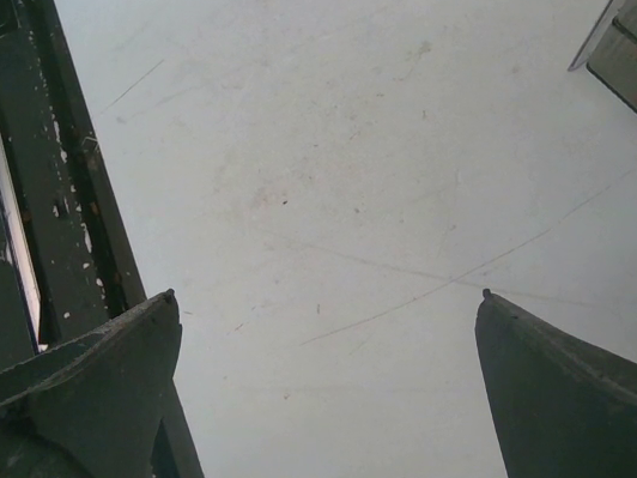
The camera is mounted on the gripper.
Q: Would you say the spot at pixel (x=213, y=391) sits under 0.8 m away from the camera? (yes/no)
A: yes
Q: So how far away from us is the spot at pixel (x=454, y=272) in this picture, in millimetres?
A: approximately 357 mm
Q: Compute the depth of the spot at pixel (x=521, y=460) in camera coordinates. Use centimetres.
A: approximately 11 cm
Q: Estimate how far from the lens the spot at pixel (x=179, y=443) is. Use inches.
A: approximately 14 in
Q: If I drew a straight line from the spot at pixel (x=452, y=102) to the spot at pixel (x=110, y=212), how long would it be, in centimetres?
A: approximately 28 cm
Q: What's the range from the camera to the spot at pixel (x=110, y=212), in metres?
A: approximately 0.41 m
